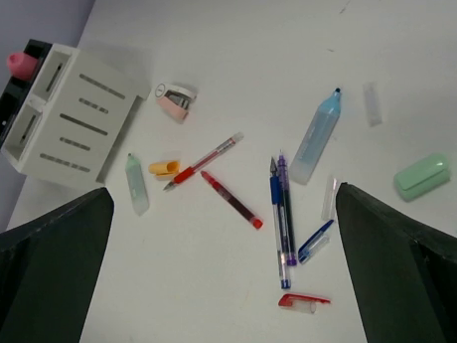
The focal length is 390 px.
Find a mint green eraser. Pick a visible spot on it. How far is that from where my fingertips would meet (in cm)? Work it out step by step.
Where the fingertips would meet: at (223, 194), depth ≈ 14.9 cm
Mint green eraser: at (424, 175), depth ≈ 31.5 cm
Ahead = object depth - fingertip depth = 31.5 - 14.9 = 16.6 cm
Right of the fingertips ≈ 15.6 cm
Down from the fingertips ≈ 0.7 cm
Distance = √(ahead² + right² + down²) = √(16.6² + 15.6² + 0.7²) = 22.8 cm
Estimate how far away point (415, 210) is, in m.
0.325
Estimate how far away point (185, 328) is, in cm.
42.9
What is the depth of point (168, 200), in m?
0.515
